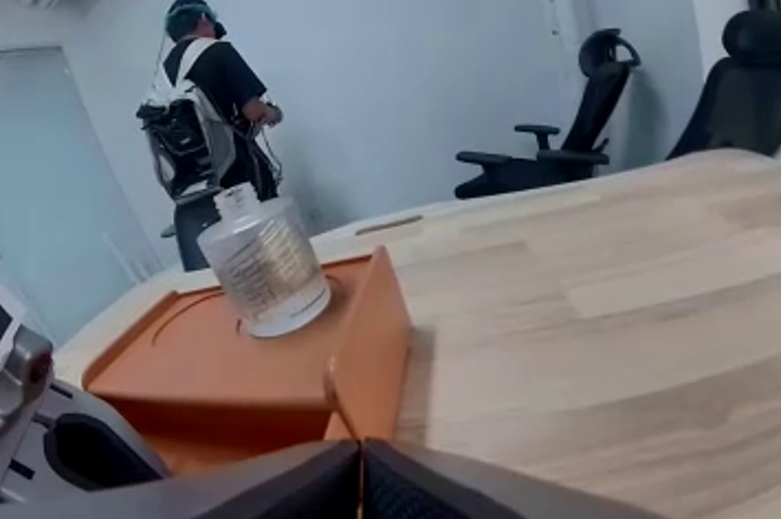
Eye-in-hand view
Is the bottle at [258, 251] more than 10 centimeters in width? No.
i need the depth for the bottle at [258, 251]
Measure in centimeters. 19.1 centimeters.
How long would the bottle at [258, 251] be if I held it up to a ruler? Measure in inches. 3.9 inches.
